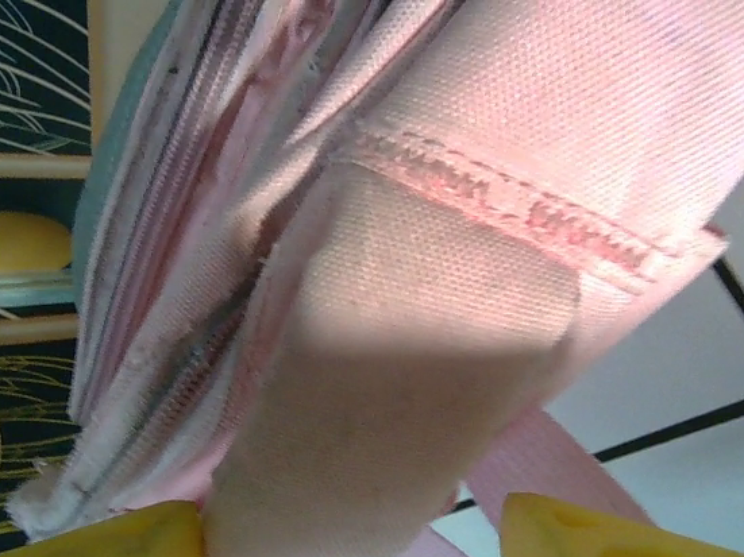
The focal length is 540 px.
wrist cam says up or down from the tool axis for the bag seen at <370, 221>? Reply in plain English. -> Camera frame says up.
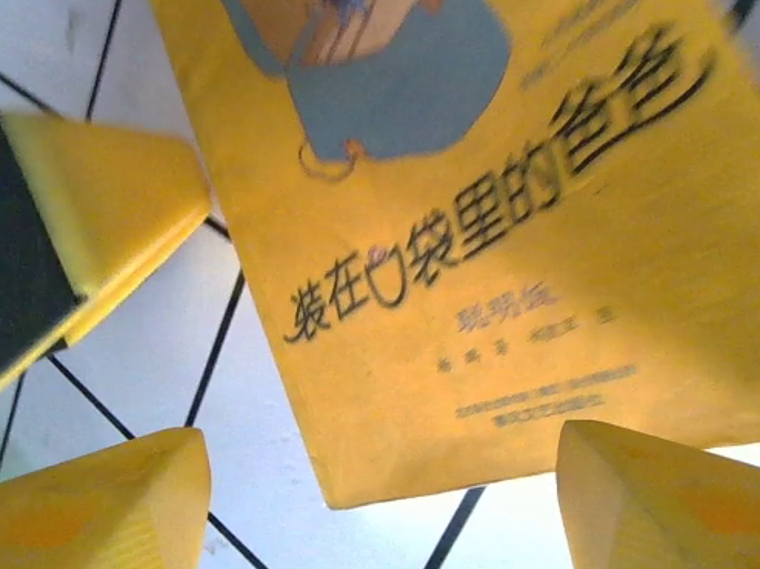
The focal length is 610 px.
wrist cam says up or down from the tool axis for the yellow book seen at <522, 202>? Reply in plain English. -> Camera frame says up.
